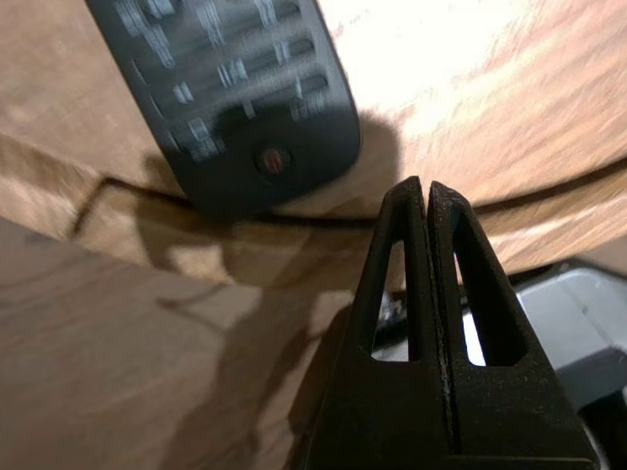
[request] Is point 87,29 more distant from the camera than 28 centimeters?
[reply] nope
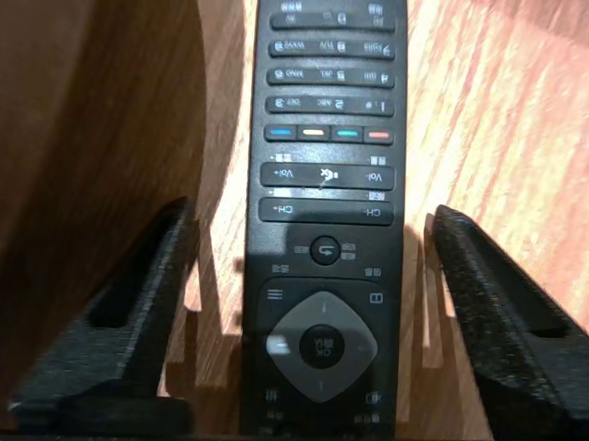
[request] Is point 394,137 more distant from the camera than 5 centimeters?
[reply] yep
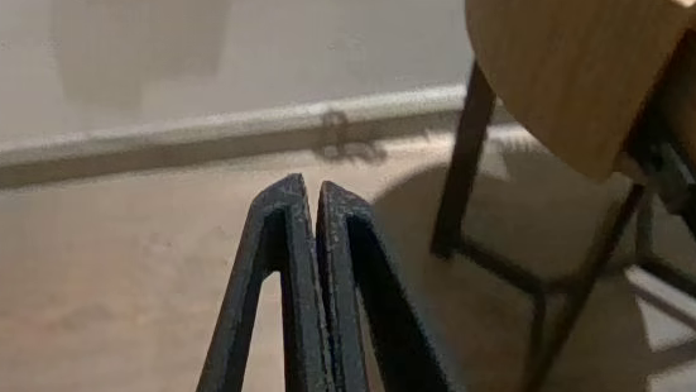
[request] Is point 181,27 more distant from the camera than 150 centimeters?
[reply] nope
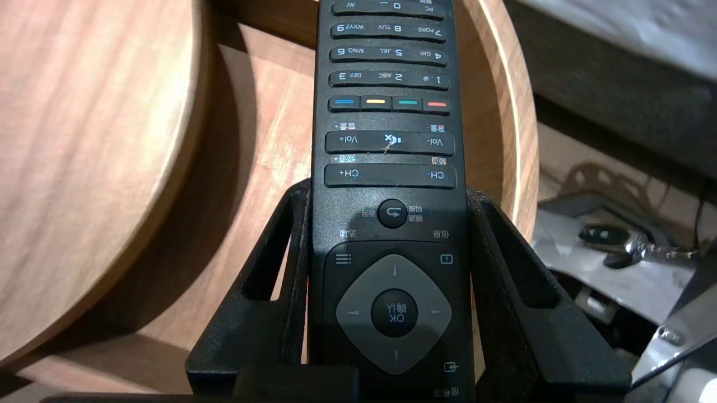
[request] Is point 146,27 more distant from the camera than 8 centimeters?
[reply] yep
